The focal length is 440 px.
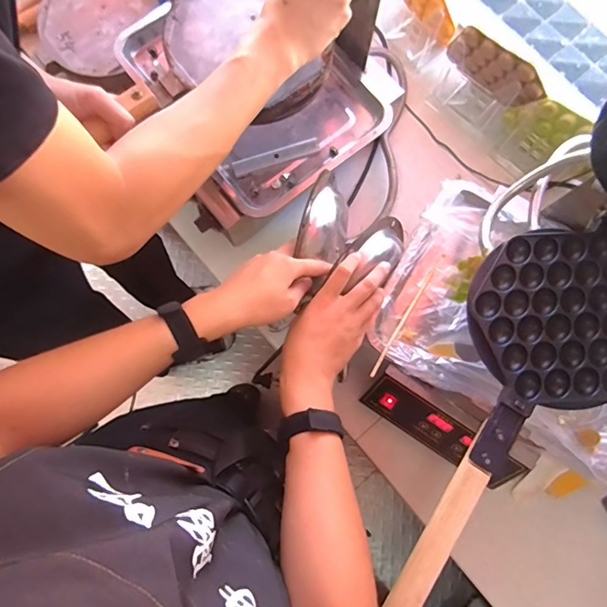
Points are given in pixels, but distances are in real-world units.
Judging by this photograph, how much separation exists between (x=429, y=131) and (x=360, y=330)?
42.5 centimetres

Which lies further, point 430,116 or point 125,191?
point 430,116

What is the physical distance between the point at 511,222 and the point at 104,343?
50.2 cm

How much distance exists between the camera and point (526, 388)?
0.451m

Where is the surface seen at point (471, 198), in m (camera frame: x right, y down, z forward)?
(0.231, -0.145, 0.602)

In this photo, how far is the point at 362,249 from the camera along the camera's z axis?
52.9 centimetres

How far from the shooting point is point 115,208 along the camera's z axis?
1.086ft

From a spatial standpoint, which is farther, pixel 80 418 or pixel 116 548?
pixel 80 418

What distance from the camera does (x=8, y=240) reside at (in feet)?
1.659

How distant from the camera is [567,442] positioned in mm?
530

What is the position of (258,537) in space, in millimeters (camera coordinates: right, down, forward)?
(-39, 201, 376)

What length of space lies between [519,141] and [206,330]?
574mm

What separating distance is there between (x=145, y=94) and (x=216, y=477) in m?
0.403

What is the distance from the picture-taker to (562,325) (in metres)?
0.461

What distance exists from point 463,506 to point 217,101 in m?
0.451

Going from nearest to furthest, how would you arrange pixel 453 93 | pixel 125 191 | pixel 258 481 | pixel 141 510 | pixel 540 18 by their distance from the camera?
pixel 141 510, pixel 125 191, pixel 258 481, pixel 540 18, pixel 453 93

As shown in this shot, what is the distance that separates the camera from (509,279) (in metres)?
0.471

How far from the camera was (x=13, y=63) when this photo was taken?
232 millimetres

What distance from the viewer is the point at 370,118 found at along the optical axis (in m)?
0.629

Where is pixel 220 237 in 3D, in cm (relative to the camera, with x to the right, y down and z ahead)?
(-13.3, -10.5, 70.2)

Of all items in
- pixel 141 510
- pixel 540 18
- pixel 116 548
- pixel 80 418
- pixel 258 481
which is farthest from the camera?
pixel 540 18

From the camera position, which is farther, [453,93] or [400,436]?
[453,93]

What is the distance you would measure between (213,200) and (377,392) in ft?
1.127
